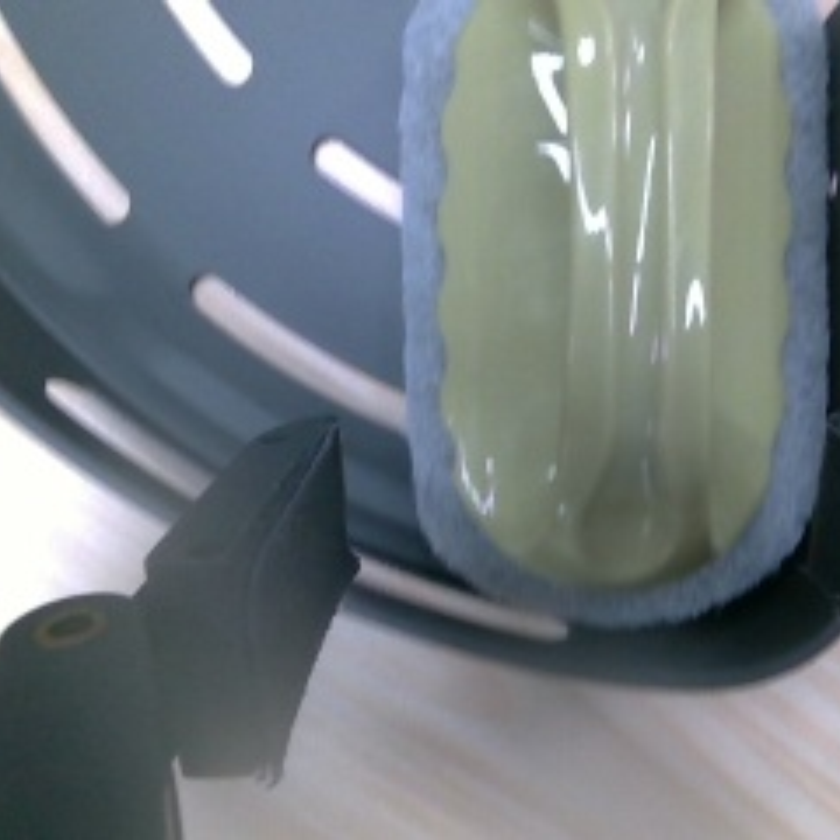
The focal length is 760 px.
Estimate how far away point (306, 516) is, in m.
0.085
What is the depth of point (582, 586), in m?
0.140
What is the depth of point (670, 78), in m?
0.123
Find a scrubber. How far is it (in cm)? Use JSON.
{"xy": [614, 155], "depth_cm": 12.4}
